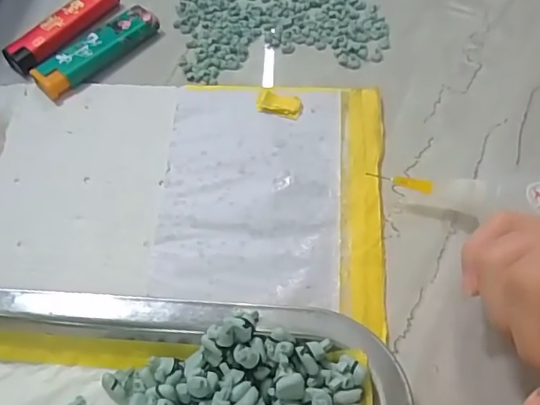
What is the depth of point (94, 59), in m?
0.306
